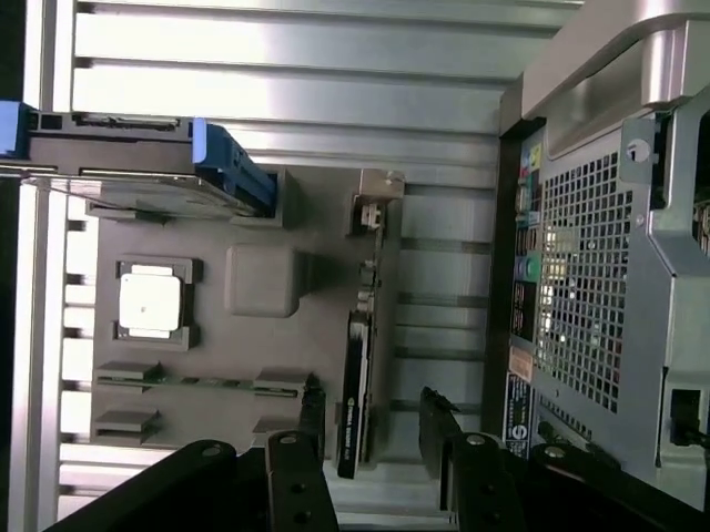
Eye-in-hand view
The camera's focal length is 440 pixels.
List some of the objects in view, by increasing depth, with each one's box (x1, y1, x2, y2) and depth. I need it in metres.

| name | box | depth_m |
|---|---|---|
| silver computer case | [501, 0, 710, 509] | 0.194 |
| gray plastic board | [91, 167, 375, 450] | 0.316 |

